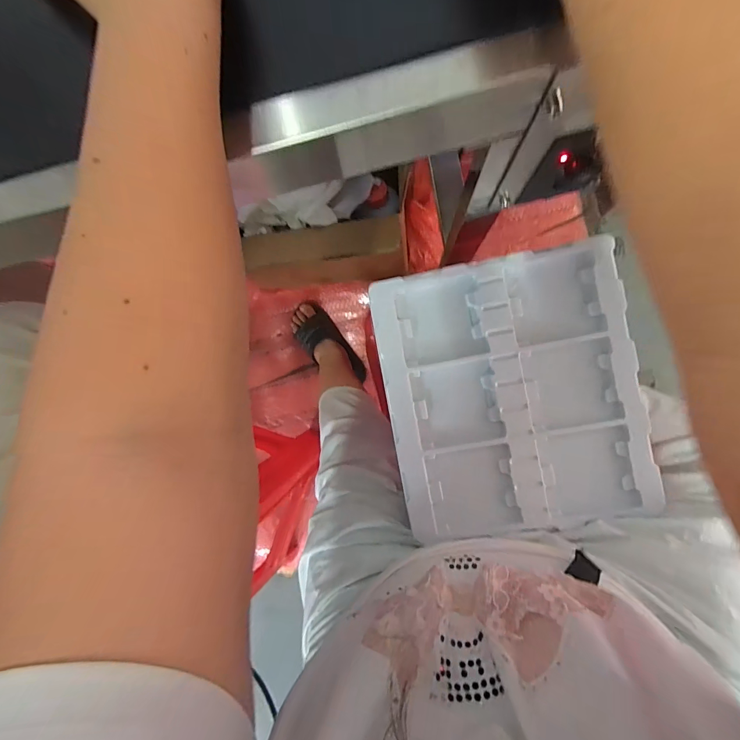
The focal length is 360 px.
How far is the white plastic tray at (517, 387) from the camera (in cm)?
41.7
